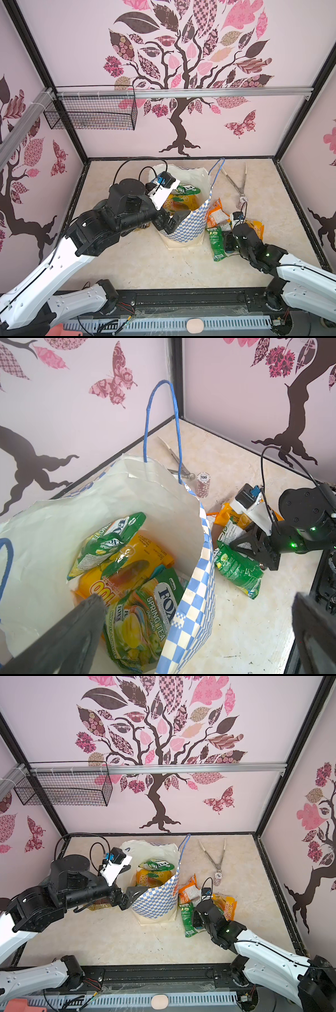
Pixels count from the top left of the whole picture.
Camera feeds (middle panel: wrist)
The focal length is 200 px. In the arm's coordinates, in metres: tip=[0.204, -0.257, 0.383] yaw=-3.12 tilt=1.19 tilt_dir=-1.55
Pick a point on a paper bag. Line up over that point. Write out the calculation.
Paper bag: pixel (57, 539)
Where the gripper would land: (194, 643)
Gap right in the image ≈ -0.234 m
Gap up in the image ≈ 0.142 m
Image right, in the arm's axes = (cos(yaw), sin(yaw)) = (cos(-3.12), sin(-3.12)) = (-1.000, -0.022)
Image up, in the arm's axes = (-sin(yaw), cos(yaw)) = (0.022, -1.000)
Move = gap right × image right + gap up × image up = -0.234 × (-1.000, -0.022) + 0.142 × (0.022, -1.000) = (0.237, -0.137) m
Goal = tip + move = (0.204, -0.257) + (0.237, -0.137) = (0.441, -0.394) m
Length of the move = √(0.237² + (-0.137)²) = 0.274 m
Lined up already (within 0.02 m)? 0.274 ≥ 0.02, so no
